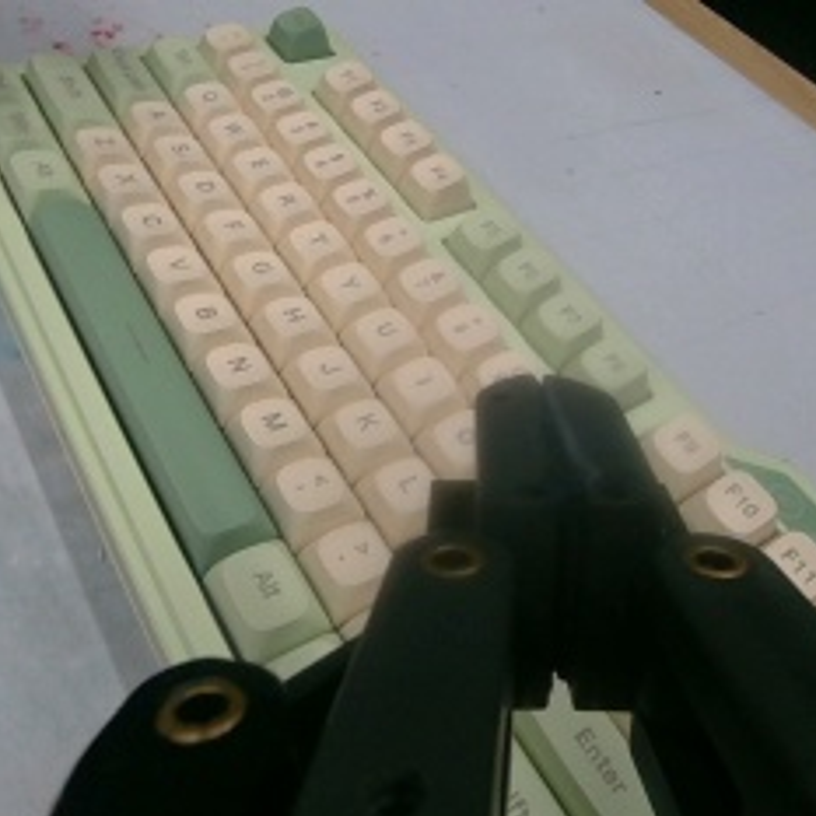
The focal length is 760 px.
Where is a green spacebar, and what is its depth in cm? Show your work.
Pixel: (187, 464)
Opposite edges: (111, 391), (177, 358)
Size in the image = sqrt((177 - 111)^2 + (391 - 358)^2) = 74 px
Actual size ≈ 1.6 cm
Distance = focal length * actual size / size in the image = 760 * 1.6 / 74 = 16.4 cm
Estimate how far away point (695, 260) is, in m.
0.304
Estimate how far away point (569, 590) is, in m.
0.081
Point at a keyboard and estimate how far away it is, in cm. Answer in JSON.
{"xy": [274, 281], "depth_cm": 20.0}
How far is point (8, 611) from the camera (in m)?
0.163
